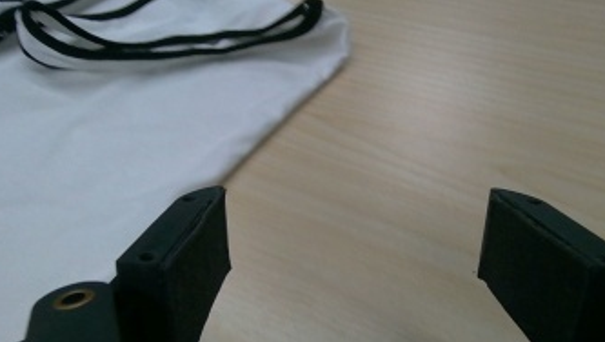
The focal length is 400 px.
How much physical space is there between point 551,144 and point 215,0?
24.4cm

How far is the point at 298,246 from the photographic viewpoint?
15.1 cm

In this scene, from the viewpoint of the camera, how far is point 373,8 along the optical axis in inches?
11.76

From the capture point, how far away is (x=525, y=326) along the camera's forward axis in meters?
0.077

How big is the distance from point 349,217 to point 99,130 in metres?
0.134

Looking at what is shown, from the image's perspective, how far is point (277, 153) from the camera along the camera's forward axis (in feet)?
0.616

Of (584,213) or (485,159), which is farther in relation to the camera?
(485,159)

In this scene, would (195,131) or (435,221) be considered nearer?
(435,221)

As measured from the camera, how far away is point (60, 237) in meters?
0.155

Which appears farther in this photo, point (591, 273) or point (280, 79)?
point (280, 79)

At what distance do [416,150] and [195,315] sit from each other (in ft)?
0.457

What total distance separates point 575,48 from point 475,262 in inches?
7.64

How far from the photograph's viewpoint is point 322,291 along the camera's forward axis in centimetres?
13.7

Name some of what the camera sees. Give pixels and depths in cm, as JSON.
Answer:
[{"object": "white fabric", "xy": [69, 166], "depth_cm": 18.4}]

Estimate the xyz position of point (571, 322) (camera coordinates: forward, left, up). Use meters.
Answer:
(0.065, -0.046, -0.026)

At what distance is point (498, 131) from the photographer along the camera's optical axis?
0.194 metres

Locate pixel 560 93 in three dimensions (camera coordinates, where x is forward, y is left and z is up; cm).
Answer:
(21.6, -14.4, 4.3)

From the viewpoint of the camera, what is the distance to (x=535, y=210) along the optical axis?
0.080 meters
